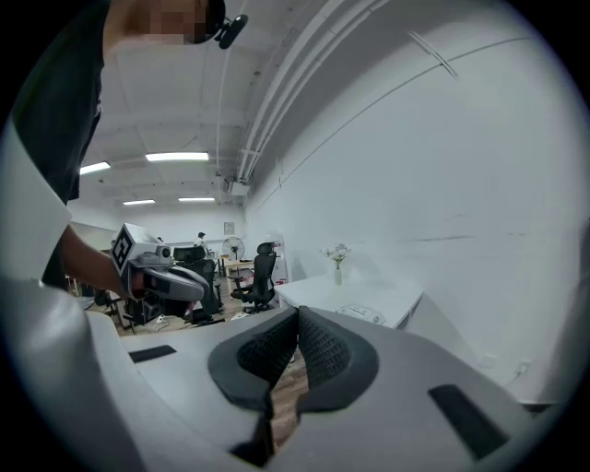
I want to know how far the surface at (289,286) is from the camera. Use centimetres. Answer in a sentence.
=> Looking through the camera, the surface at (289,286) is about 129.6cm away.
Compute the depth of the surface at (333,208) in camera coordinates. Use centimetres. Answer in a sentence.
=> From where the picture was taken, the surface at (333,208) is about 152.2cm away.
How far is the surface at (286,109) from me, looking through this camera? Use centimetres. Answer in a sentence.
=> Measured from the camera, the surface at (286,109) is 157.4cm away.
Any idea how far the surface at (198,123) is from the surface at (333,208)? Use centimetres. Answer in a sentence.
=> The actual distance between the surface at (198,123) and the surface at (333,208) is close to 351.3cm.
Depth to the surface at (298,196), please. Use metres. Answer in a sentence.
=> The range from the camera to the surface at (298,196) is 2.177m.
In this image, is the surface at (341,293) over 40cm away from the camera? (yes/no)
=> Yes
